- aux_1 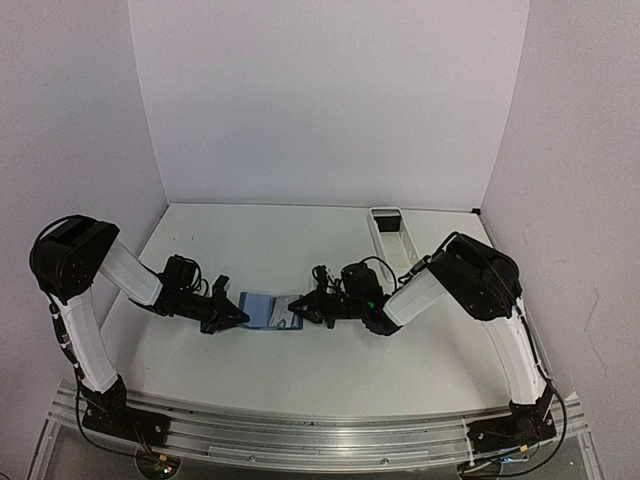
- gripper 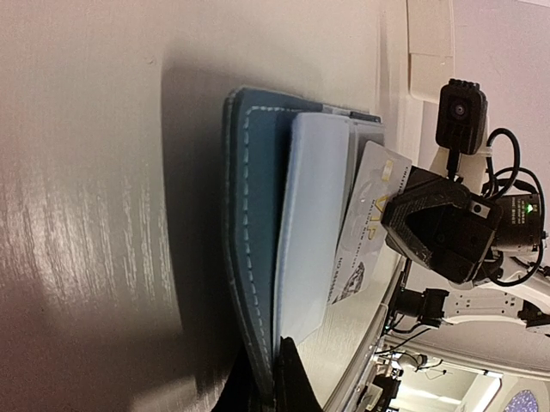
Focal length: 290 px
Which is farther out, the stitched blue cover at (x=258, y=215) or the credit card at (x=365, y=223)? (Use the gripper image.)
My answer is the credit card.

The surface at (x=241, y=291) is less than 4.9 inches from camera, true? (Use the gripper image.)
Yes

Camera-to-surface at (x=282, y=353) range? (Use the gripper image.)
Approximately 3.2 inches.

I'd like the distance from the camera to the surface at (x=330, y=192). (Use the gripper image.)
3.9 inches from the camera.

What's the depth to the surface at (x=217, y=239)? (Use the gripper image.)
Roughly 2.8 inches from the viewpoint.

